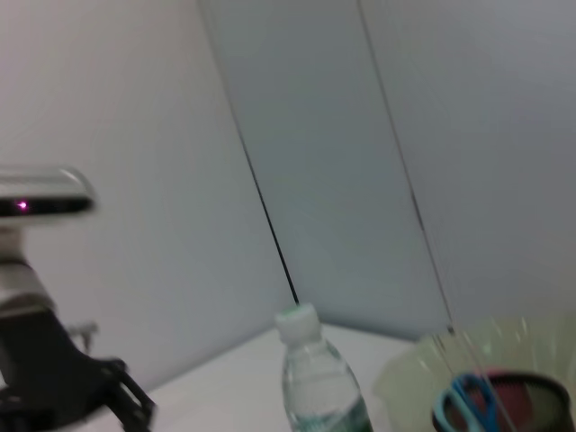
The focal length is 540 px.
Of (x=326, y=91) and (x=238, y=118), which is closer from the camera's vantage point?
(x=326, y=91)

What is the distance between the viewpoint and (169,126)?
2.973 feet

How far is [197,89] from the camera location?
93.4cm

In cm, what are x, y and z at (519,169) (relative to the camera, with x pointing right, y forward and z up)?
(21.3, 52.0, 4.5)

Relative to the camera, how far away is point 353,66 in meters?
0.667

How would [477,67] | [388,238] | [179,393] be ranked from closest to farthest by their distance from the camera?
[477,67] < [388,238] < [179,393]

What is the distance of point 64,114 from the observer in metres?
0.825

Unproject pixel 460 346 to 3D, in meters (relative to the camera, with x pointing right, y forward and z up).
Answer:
(0.175, 0.579, -0.136)

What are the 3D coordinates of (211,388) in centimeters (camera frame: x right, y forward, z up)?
(-12.1, 80.0, -25.0)

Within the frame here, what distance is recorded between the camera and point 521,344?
21.79 inches

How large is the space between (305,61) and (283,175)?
0.211 metres

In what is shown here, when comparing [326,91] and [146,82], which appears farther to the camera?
[146,82]

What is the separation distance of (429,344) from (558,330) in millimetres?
125

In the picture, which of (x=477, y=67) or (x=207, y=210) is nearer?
(x=477, y=67)

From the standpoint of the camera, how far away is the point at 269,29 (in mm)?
791

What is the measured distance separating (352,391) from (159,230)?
1.846ft

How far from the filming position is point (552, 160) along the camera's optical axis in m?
0.490

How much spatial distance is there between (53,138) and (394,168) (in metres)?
0.506

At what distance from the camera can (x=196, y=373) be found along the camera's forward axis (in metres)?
0.882

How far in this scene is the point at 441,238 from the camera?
0.638m

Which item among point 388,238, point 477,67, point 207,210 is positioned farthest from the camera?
point 207,210

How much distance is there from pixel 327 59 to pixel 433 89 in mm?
180

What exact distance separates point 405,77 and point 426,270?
0.778 ft
